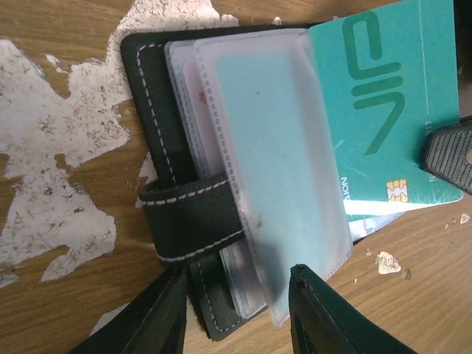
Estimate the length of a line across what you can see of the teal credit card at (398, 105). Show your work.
Real size ≈ 5.2 cm
Edge pixels: (328, 119), (457, 95)
Apparent size = sqrt((457 - 328)^2 + (119 - 95)^2) = 131 px
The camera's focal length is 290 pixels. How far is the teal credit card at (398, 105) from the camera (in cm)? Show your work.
Depth = focal length * real size / apparent size = 290 * 5.2 / 131 = 11.5 cm
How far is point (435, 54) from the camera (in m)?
0.111
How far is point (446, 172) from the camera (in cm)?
11.8
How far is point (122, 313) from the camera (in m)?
0.063
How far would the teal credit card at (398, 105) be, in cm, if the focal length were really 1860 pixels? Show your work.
Depth = focal length * real size / apparent size = 1860 * 5.2 / 131 = 73.8 cm
